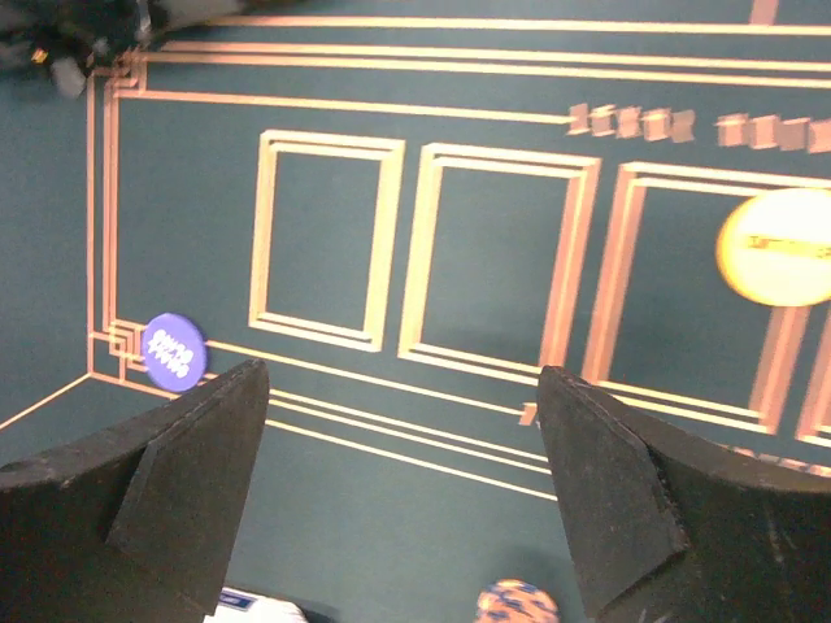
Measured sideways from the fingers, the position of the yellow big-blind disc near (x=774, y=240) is 6 in to the right.
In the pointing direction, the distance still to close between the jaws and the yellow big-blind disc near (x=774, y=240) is 3 in.
